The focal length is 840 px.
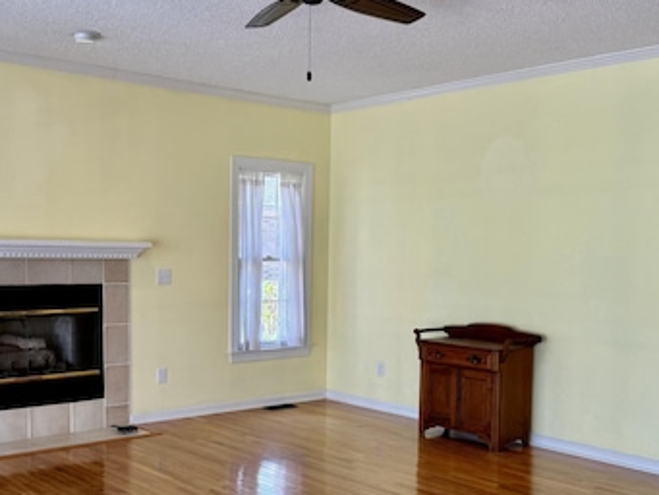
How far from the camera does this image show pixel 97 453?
18.1 ft

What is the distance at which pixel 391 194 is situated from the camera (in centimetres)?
709

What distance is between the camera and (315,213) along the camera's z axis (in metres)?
7.56

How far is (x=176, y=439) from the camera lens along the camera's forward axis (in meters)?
5.89

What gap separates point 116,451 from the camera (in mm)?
5561

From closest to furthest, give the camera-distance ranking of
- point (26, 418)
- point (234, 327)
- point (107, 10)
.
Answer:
point (107, 10)
point (26, 418)
point (234, 327)

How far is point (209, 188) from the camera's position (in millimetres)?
6803

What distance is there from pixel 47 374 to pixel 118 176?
1539 millimetres

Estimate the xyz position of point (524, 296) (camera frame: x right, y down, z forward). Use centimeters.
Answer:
(140, 36, 604)

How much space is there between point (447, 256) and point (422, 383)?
41.8 inches

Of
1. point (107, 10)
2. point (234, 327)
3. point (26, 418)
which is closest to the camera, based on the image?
point (107, 10)

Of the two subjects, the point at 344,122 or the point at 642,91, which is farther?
the point at 344,122

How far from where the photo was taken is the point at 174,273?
660 centimetres

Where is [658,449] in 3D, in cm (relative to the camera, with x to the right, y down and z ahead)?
(207, 127, 521)

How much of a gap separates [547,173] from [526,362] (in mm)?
1329

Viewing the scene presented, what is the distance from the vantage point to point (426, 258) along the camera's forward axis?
22.2ft

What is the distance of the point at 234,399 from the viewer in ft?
22.9

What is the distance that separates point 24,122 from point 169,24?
156 centimetres

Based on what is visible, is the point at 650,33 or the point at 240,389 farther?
the point at 240,389

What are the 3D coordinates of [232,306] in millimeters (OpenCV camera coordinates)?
(-804, 494, 6932)

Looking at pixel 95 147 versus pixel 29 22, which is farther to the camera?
pixel 95 147

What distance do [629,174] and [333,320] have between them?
10.1ft

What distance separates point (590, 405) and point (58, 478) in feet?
11.3
